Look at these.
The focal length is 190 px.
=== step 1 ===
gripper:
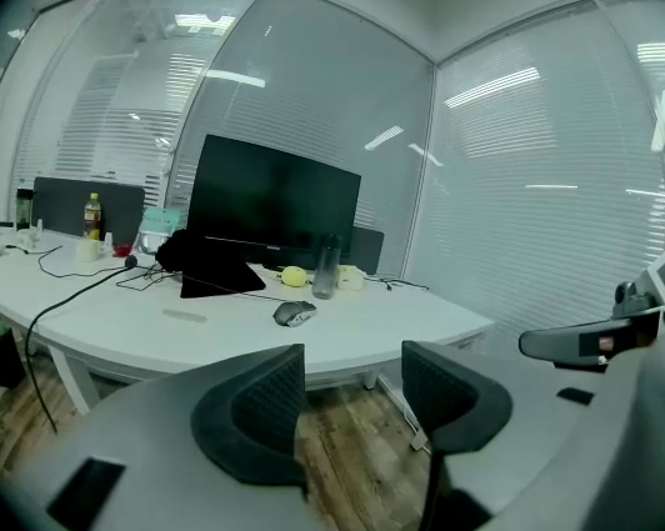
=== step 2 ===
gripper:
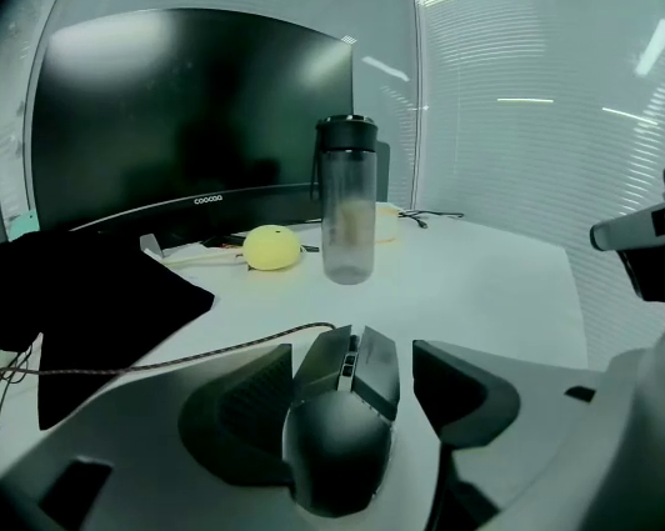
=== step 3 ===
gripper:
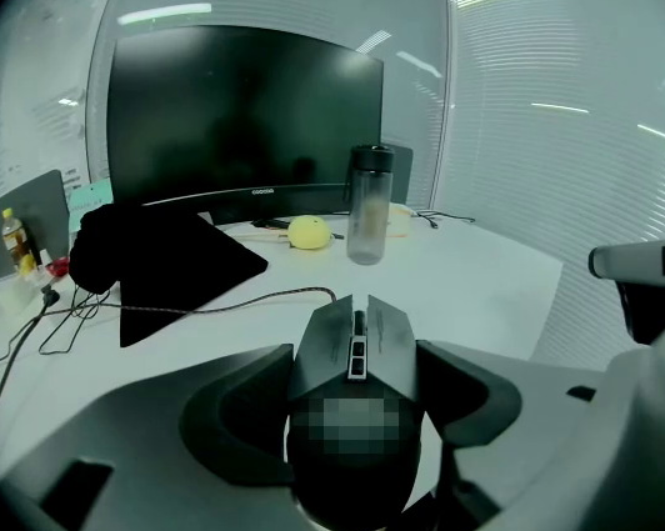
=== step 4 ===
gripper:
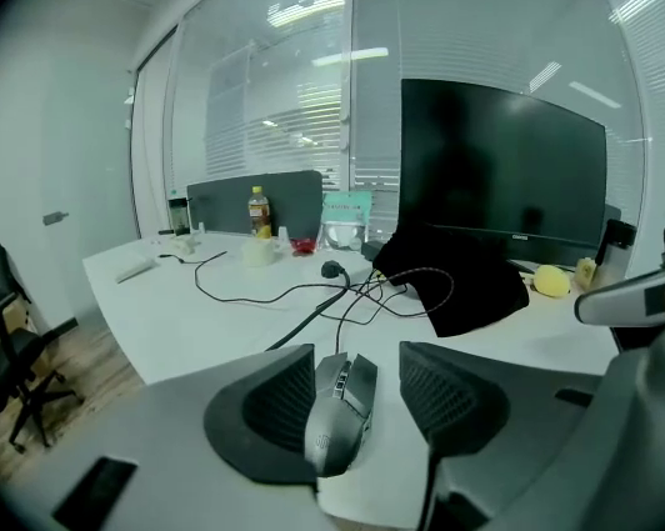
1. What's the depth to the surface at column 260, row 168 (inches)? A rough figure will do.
28
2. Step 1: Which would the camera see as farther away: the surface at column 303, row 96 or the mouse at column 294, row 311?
surface at column 303, row 96
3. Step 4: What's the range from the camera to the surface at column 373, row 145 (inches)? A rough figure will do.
20
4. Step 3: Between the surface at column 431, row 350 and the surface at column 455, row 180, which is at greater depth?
surface at column 455, row 180
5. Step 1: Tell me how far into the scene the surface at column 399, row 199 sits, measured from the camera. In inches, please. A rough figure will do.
39
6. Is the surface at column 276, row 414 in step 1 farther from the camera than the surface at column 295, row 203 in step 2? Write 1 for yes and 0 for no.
0
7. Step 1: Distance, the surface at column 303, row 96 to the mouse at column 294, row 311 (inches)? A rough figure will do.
37
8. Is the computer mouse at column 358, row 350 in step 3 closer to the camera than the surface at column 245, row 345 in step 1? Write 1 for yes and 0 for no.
1
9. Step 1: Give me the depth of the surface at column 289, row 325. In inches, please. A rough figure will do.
15
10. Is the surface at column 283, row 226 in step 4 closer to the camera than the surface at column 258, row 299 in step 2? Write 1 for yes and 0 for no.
0
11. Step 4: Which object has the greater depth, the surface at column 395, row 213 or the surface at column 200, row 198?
surface at column 200, row 198
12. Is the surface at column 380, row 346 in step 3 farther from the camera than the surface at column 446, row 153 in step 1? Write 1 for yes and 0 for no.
0
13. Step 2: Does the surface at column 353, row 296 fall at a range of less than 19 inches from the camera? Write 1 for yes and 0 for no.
1
